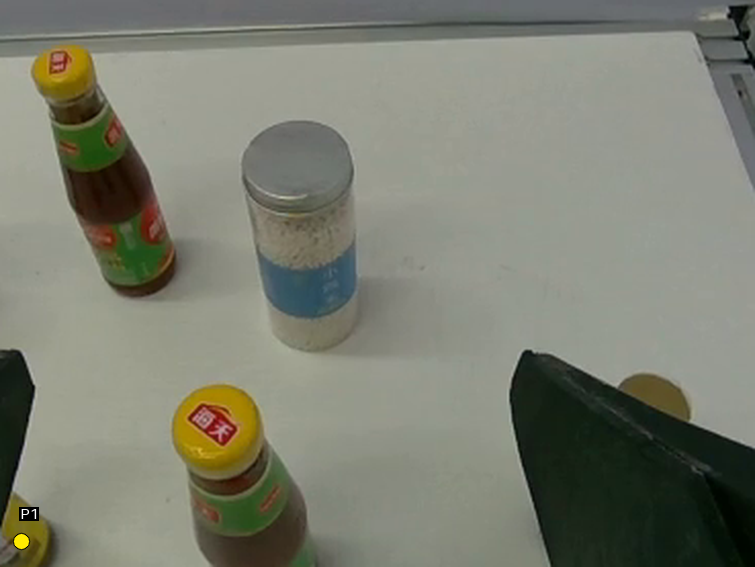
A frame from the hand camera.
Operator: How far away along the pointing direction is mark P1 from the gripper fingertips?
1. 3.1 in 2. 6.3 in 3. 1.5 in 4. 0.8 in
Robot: 1.
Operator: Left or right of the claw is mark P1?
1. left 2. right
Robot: 1.
